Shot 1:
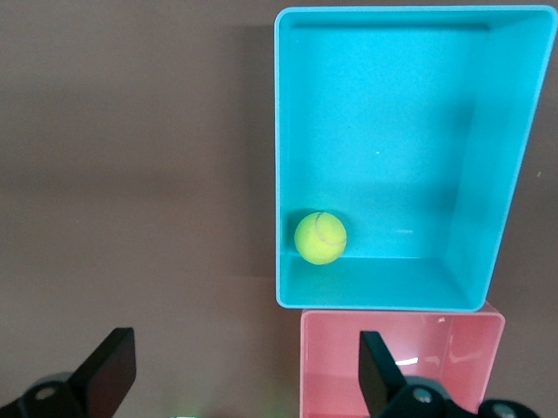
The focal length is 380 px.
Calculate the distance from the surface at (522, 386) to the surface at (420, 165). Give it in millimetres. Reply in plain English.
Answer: The distance of the surface at (522, 386) from the surface at (420, 165) is about 435mm.
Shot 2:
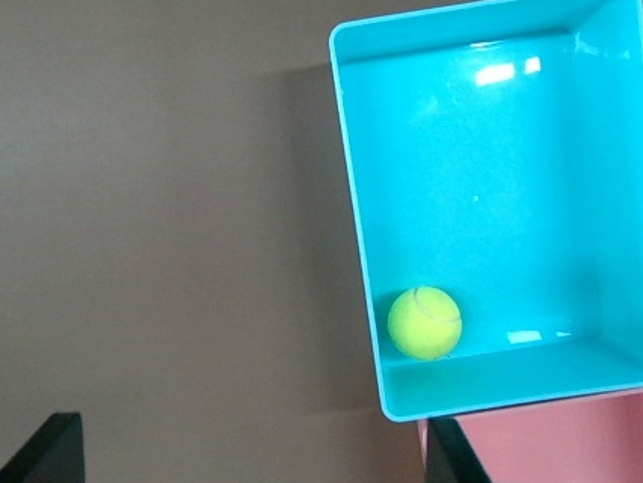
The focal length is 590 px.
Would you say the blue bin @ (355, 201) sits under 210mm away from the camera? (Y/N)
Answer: N.
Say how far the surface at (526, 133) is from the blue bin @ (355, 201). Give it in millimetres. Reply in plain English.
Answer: The segment joining the surface at (526, 133) and the blue bin @ (355, 201) has a length of 207mm.
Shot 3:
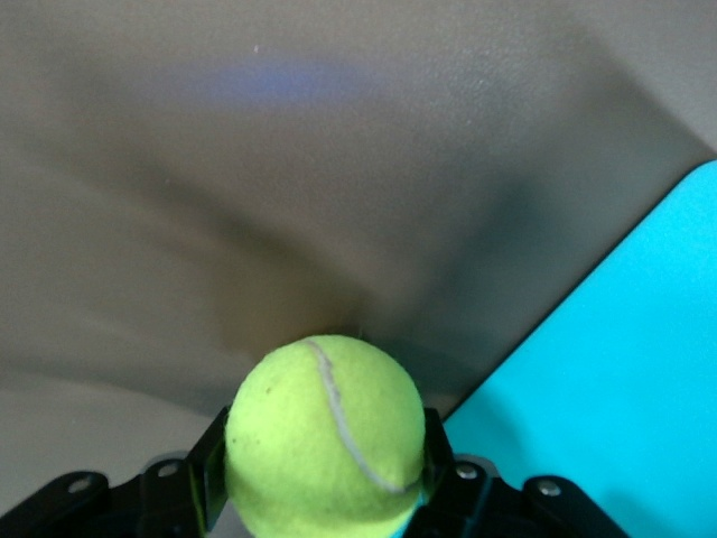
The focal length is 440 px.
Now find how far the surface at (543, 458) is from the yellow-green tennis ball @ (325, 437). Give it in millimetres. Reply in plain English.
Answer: Taking depth into account, the yellow-green tennis ball @ (325, 437) and the surface at (543, 458) are 82mm apart.
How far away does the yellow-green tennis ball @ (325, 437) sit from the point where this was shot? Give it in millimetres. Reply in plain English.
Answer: Seen from the camera, the yellow-green tennis ball @ (325, 437) lies at a depth of 115mm.
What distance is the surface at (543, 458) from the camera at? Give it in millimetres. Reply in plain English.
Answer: Looking through the camera, the surface at (543, 458) is about 148mm away.
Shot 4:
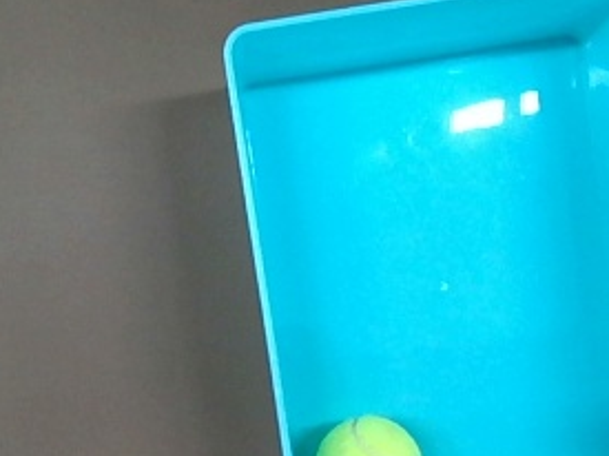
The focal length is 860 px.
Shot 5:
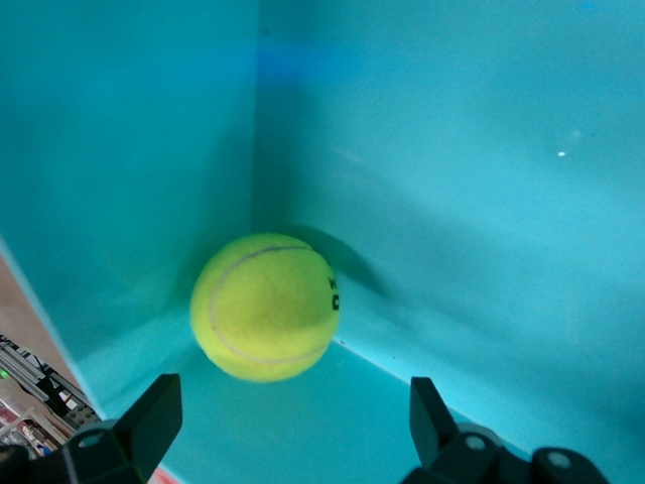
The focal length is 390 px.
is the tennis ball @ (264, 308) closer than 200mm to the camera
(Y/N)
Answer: Y.
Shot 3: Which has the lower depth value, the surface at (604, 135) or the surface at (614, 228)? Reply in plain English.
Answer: Between the surface at (604, 135) and the surface at (614, 228), the one more in the foreground is the surface at (604, 135).
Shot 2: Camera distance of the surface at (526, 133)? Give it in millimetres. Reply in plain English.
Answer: The depth at the surface at (526, 133) is 558mm.
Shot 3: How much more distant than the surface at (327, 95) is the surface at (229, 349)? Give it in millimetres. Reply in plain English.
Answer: The offset in depth of the surface at (229, 349) relative to the surface at (327, 95) is 39mm.
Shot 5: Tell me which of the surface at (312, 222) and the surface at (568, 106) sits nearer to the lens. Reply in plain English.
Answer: Weighing the surface at (312, 222) against the surface at (568, 106) for camera distance, the nearer is the surface at (568, 106).
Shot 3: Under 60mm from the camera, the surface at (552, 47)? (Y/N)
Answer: N.
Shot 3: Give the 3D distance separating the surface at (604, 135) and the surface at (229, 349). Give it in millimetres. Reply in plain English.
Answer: From the surface at (604, 135) to the surface at (229, 349) it is 143mm.
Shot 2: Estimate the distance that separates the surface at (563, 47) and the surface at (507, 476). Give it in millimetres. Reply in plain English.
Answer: The vector from the surface at (563, 47) to the surface at (507, 476) has a length of 420mm.
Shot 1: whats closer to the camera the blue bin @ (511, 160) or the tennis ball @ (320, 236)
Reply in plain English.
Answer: When the blue bin @ (511, 160) and the tennis ball @ (320, 236) are compared by distance to the camera, the closer is the blue bin.
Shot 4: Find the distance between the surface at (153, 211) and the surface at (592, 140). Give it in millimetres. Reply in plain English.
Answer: distance from the surface at (153, 211) to the surface at (592, 140) is roughly 287mm
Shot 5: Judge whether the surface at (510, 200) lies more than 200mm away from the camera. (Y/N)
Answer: N.
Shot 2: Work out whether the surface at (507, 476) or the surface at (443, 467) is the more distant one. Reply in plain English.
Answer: Of the surface at (507, 476) and the surface at (443, 467), the more remote from the camera is the surface at (507, 476).
